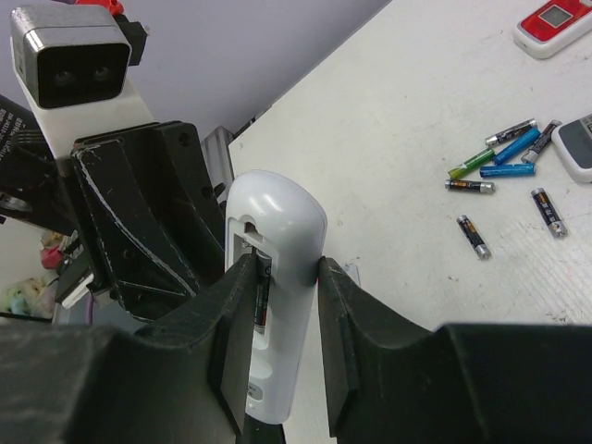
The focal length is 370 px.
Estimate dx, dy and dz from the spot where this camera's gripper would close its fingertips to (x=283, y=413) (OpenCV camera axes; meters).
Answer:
(-0.003, 0.082, 0.040)

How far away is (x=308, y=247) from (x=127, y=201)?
10.2cm

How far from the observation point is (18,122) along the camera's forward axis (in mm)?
221

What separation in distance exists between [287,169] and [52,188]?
322mm

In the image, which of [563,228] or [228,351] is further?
[563,228]

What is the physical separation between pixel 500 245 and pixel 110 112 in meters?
0.30

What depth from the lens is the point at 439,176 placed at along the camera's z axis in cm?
36.7

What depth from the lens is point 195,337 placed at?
6.9 centimetres

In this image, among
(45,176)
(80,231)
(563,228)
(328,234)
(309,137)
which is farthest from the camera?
(309,137)

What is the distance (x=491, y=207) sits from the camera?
32.2cm

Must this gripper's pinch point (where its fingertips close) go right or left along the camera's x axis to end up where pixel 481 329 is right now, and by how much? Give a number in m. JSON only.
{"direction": "right", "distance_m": 0.020}

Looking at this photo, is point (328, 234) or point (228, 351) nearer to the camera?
point (228, 351)

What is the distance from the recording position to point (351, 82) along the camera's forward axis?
20.22 inches

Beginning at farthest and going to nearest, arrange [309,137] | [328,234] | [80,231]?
[309,137] > [328,234] > [80,231]

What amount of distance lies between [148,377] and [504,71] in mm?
436

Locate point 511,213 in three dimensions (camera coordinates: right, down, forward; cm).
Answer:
(18.6, -0.6, 31.0)

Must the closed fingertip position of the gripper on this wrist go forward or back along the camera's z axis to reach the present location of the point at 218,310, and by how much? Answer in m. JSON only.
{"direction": "back", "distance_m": 0.061}

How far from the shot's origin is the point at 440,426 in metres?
0.04

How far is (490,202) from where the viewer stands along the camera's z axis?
324mm

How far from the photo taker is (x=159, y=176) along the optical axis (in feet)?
0.65

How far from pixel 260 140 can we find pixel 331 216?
23.1 cm

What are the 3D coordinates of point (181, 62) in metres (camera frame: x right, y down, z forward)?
(-0.183, -0.258, 0.590)

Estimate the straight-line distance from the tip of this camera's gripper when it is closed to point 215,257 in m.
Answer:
0.06

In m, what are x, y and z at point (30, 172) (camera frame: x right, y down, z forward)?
(-0.166, -0.030, 0.227)

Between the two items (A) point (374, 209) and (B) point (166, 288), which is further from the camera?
(A) point (374, 209)

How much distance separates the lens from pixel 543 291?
0.27 m

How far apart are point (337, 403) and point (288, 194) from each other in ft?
0.24
